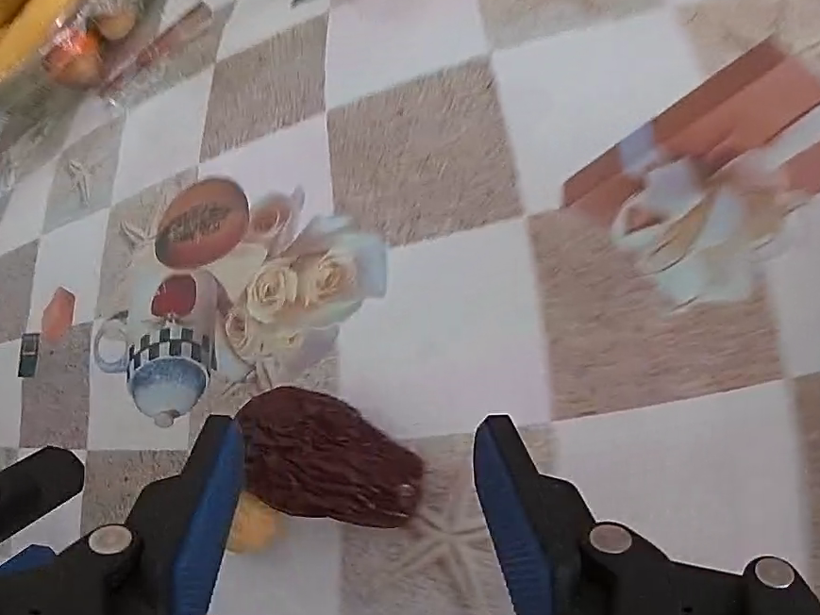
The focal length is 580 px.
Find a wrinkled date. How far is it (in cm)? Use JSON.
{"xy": [317, 460], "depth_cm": 14.8}
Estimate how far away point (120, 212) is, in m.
0.27
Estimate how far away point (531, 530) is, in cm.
7.8
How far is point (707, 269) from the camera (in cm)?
13.7
